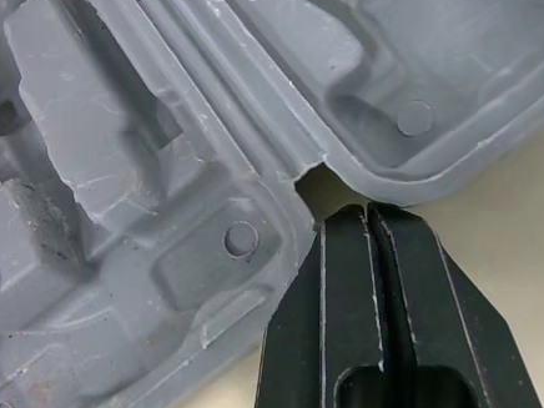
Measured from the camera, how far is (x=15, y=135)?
0.420 feet

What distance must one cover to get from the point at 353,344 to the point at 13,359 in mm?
94

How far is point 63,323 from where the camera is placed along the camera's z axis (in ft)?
0.38

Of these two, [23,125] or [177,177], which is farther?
[23,125]

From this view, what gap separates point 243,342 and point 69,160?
0.06 metres

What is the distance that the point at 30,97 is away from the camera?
12.0 centimetres

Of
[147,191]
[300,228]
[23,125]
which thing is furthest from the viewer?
[23,125]

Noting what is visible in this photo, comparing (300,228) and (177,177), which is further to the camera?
(177,177)

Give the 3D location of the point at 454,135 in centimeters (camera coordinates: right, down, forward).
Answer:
(3.3, -1.2, 8.6)

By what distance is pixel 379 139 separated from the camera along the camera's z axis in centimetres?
9.3

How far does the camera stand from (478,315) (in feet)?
0.21

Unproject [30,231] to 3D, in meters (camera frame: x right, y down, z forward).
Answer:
(-0.053, 0.006, 0.114)

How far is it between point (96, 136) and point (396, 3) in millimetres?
72

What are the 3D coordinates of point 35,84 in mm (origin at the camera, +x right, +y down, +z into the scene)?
(-56, -29, 121)

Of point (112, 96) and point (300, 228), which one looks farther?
point (112, 96)

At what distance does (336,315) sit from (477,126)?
0.150ft

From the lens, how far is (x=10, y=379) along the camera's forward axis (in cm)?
11.9

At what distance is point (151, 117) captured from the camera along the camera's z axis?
112 millimetres

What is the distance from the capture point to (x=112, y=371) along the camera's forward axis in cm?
11.1

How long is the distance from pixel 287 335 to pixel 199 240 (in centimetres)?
4.8

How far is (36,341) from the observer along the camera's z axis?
11.8 centimetres

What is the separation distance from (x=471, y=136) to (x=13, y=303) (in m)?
0.10

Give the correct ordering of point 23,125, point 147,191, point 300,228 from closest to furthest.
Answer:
point 300,228, point 147,191, point 23,125
